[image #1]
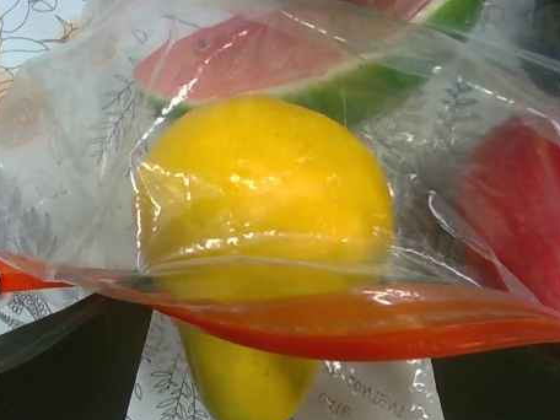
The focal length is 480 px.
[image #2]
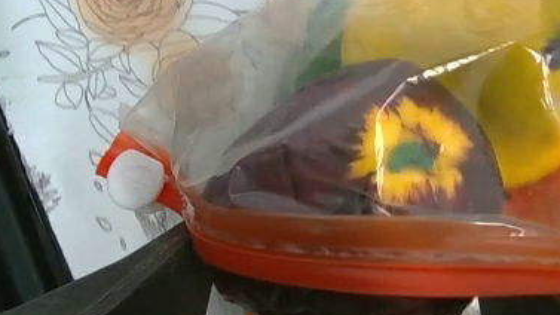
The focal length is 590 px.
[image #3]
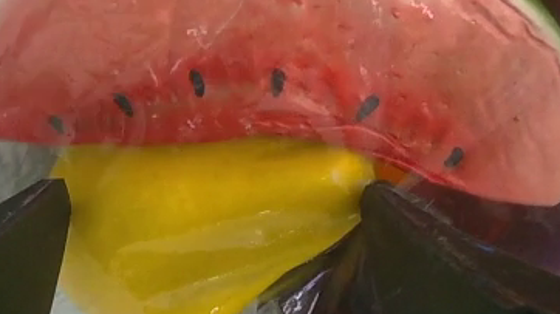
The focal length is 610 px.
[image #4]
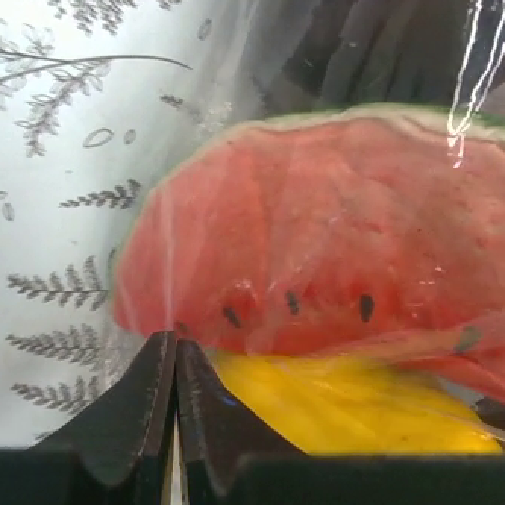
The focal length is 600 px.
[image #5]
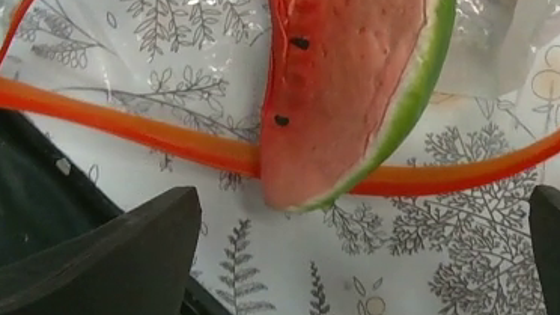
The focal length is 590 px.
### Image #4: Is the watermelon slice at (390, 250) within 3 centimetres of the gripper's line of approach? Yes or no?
No.

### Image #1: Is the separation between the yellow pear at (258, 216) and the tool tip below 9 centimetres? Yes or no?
Yes.

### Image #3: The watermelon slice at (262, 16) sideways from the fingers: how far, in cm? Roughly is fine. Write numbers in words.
Right: one centimetre.

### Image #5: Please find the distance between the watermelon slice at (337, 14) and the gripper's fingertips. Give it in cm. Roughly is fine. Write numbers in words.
Six centimetres.

